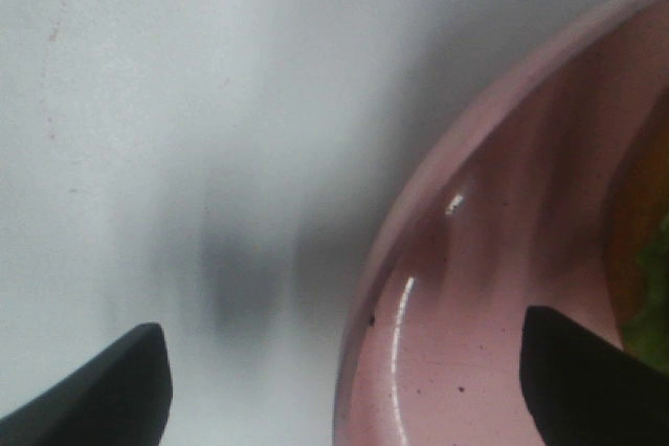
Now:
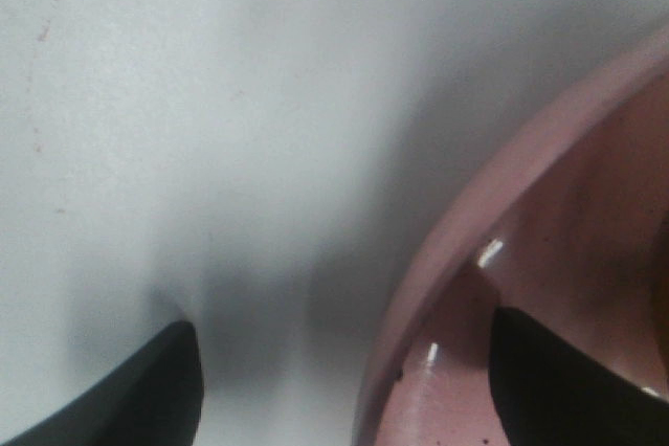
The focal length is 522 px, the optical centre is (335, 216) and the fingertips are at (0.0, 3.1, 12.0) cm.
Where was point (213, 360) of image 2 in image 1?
[211, 317]
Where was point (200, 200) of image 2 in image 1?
[195, 177]
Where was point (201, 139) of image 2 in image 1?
[194, 123]
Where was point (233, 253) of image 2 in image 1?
[226, 224]
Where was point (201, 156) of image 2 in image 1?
[195, 138]
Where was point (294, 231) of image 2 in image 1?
[280, 202]
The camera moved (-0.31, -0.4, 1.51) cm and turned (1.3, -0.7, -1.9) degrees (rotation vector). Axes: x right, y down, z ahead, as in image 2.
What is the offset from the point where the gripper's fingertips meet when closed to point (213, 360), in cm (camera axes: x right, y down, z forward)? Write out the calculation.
In image 1: (211, 317)
Lens distortion: small
With the camera's turn undone = (211, 317) rotated by (-1.3, 0.7, 1.9) degrees = (214, 325)
Parallax in y = 325 - 360 = -35 px
Pixels from centre = 325 - 216 = 109 px
Depth = (focal length * move down - pixels from centre * move ahead) / parallax = (522 * (-0.4) - 109 * 1.51) / (-35) = (-208.8 - 164.59) / (-35) = -373.39 / (-35) = 10.7 cm
Right of the camera = (x - centre x) * depth / focal length = (213 - 335) * 10.7 / 522 = -2.5 cm
Down from the camera = (y - centre y) * depth / focal length = (360 - 216) * 10.7 / 522 = 3.0 cm
Offset = (right, down, depth) - fingertips = (-2.5, 3.0, 10.7) - (0.0, 3.1, 12.0) = (-2.5, -0.1, -1.3) cm
Between the fingers? maybe
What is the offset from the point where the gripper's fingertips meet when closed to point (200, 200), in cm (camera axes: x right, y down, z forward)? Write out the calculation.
In image 1: (195, 177)
Lens distortion: small
With the camera's turn undone = (195, 177) rotated by (-1.3, 0.7, 1.9) degrees = (203, 185)
Parallax in y = 185 - 200 = -15 px
Pixels from centre = 185 - 216 = -31 px
Depth = (focal length * move down - pixels from centre * move ahead) / parallax = (522 * (-0.4) - (-31) * 1.51) / (-15) = (-208.8 - (-46.81)) / (-15) = -161.99 / (-15) = 10.8 cm
Right of the camera = (x - centre x) * depth / focal length = (200 - 335) * 10.8 / 522 = -2.8 cm
Down from the camera = (y - centre y) * depth / focal length = (200 - 216) * 10.8 / 522 = -0.3 cm
Offset = (right, down, depth) - fingertips = (-2.8, -0.3, 10.8) - (0.0, 3.1, 12.0) = (-2.8, -3.4, -1.2) cm
Between the fingers? no
